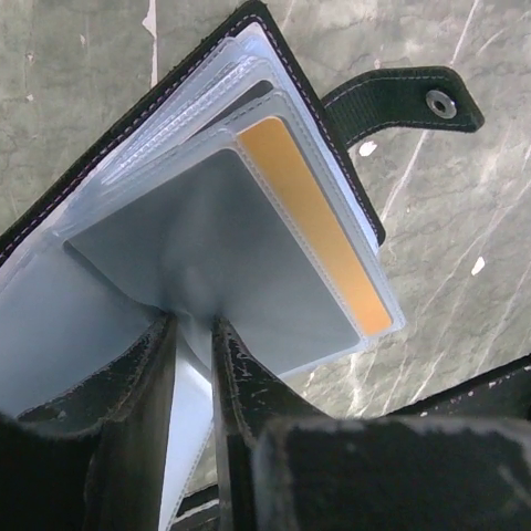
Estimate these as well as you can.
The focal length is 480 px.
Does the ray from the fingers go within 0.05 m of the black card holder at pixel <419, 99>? no
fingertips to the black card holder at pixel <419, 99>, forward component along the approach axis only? roughly 4.3 cm
